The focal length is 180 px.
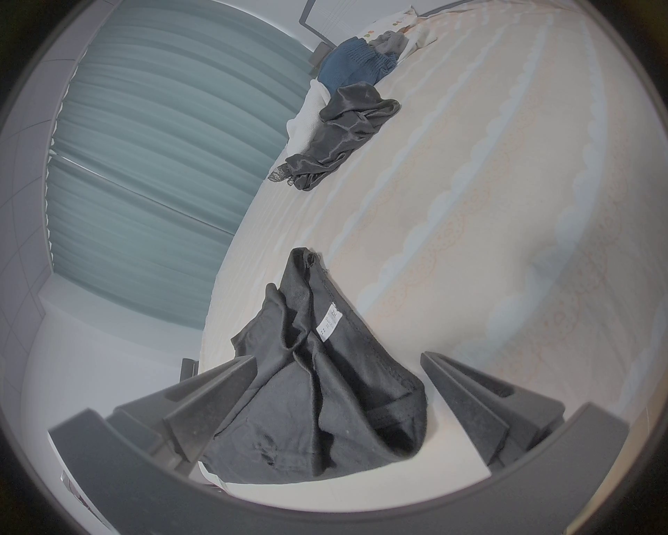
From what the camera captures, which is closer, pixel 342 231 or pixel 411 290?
pixel 411 290

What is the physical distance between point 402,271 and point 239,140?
1.572m

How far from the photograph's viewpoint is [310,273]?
191mm

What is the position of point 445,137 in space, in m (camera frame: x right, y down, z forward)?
(0.099, -0.115, 0.123)

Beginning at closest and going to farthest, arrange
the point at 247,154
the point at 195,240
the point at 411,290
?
the point at 411,290 < the point at 247,154 < the point at 195,240

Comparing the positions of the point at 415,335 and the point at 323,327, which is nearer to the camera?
the point at 415,335

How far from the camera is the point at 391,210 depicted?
0.482 ft

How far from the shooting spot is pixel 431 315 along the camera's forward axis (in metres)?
0.096

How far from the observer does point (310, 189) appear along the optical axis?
0.310m

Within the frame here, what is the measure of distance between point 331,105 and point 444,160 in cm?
21.9

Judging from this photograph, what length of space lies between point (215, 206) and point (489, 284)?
1.740m

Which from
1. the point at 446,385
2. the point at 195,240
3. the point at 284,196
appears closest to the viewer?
the point at 446,385

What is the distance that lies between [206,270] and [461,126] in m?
2.104

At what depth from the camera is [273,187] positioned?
633 millimetres

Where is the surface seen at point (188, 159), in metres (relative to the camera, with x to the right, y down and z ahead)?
(-1.101, -0.817, 1.007)

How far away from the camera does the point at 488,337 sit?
0.226 feet

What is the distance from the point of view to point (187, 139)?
91.4 cm

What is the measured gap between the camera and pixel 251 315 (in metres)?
0.336

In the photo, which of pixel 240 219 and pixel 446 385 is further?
pixel 240 219

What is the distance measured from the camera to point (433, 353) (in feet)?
0.280

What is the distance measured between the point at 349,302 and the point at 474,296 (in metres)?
0.095

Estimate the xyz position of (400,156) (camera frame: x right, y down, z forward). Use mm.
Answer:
(68, -112, 160)

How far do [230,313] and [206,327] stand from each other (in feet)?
2.503
